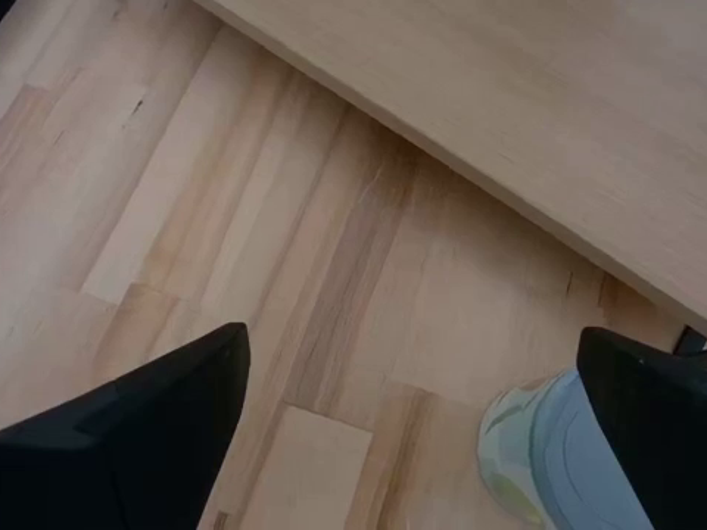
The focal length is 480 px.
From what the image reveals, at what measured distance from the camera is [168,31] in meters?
0.301

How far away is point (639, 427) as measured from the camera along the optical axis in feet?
0.275

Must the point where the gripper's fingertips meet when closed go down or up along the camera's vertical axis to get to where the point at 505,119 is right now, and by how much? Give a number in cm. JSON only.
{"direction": "up", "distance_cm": 8.8}

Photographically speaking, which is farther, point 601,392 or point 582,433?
point 582,433

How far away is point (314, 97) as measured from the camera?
0.281 m

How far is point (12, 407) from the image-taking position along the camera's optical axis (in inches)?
9.00

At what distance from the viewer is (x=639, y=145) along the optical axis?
21.3cm

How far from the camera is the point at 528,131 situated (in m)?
0.218

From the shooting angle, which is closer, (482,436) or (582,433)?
(582,433)

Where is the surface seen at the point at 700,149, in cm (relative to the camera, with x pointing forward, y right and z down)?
(21.0, 16.1, -5.4)

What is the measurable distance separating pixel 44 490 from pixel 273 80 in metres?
0.272

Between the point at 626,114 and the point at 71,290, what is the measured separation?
286 mm

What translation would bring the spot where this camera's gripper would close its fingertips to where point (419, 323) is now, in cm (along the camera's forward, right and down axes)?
(12.7, 1.6, 0.9)

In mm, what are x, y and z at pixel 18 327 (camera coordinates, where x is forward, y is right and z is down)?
(242, -164, 31)

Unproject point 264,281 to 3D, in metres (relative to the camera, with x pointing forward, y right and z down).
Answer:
(0.245, -0.045, 0.009)

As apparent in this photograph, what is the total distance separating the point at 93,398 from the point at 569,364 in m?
0.213

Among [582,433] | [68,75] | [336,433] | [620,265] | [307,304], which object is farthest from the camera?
[68,75]

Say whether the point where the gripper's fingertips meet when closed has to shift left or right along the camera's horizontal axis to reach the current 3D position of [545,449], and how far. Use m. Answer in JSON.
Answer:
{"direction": "right", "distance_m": 0.040}

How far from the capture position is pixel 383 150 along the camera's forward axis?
268mm

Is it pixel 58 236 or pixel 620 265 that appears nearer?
pixel 620 265

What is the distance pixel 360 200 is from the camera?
0.847ft

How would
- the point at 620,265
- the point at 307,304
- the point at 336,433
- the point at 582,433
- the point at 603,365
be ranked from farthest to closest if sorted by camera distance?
the point at 307,304
the point at 336,433
the point at 620,265
the point at 582,433
the point at 603,365

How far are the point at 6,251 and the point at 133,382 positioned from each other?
232mm

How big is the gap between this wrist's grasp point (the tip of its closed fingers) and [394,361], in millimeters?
124

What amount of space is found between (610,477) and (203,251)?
0.205 metres

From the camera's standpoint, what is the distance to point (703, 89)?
0.221 meters

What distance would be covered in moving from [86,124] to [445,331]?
0.232m
